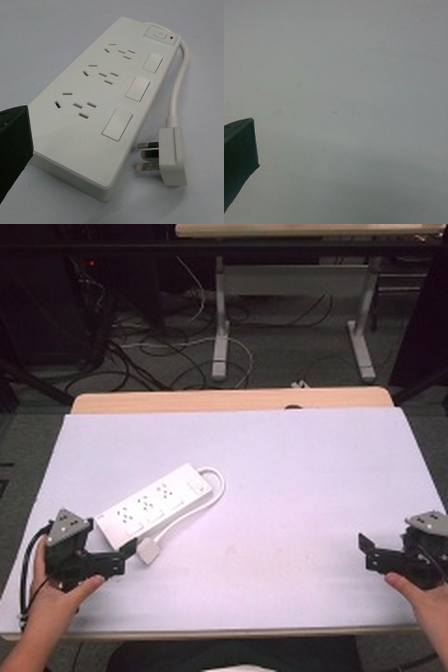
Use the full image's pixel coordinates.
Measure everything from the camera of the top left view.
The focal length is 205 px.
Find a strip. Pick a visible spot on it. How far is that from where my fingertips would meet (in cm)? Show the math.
Where the fingertips would meet: pixel (134, 114), depth ≈ 11.2 cm
Strip: pixel (105, 97), depth ≈ 17.4 cm
Ahead = object depth - fingertip depth = 17.4 - 11.2 = 6.2 cm
Right of the fingertips ≈ -1.9 cm
Down from the fingertips ≈ -1.4 cm
Total distance = √(ahead² + right² + down²) = √(6.2² + (-1.9)² + (-1.4)²) = 6.6 cm
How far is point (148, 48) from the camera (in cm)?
22.7
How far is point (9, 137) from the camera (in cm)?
7.5
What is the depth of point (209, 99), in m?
0.22
